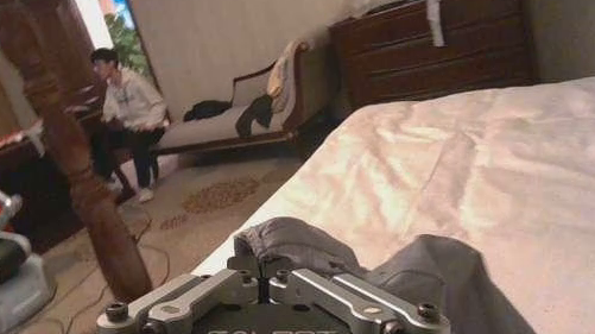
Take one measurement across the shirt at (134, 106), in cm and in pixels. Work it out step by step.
True span ≈ 44.3 cm
Edges: (129, 127), (142, 76)
Apparent span = √((142 − 129)² + (127 − 76)²) = 53 px
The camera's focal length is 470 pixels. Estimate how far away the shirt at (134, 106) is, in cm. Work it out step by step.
Distance from the camera = focal length × true span / apparent span = 470 × 44.3 / 53 = 392.8 cm
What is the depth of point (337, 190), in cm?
115.1
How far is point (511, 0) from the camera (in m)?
2.62
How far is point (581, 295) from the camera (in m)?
0.59
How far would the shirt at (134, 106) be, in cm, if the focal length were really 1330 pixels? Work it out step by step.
Distance from the camera = focal length × true span / apparent span = 1330 × 44.3 / 53 = 1111.7 cm
